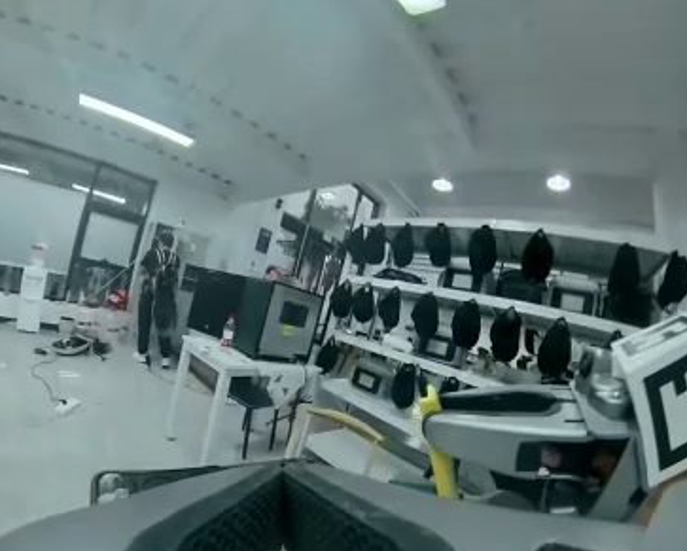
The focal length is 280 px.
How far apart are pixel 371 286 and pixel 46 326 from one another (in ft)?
13.18

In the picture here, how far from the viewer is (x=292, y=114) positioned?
8.461 ft

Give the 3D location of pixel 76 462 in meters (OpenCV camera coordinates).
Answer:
(-1.372, 0.962, 0.868)

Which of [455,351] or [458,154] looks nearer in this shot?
[455,351]

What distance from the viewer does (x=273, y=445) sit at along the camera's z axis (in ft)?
5.92

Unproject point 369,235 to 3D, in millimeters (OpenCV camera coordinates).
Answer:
(179, -268, 1979)

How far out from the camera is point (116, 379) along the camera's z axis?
1.98m

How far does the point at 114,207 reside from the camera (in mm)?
3270

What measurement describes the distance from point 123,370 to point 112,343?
37.48 inches

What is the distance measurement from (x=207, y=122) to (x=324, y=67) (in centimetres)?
157.4

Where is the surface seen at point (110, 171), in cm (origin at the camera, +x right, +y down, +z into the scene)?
(-318.1, -165.8, 319.2)

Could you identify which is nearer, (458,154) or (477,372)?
(477,372)

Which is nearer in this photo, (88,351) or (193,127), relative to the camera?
(88,351)

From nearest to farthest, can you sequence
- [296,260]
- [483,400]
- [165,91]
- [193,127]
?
[483,400]
[165,91]
[193,127]
[296,260]

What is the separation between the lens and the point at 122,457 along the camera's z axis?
1093mm

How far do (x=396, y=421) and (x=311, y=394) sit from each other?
0.59 meters

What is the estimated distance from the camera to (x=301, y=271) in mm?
5662

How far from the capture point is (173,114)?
262.1 centimetres

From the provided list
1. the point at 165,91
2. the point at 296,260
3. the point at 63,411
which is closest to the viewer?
the point at 63,411

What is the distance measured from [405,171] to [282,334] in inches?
91.35

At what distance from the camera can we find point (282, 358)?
5.357 feet

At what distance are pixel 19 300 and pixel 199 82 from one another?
321.3 centimetres

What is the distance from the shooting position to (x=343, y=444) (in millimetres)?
1966
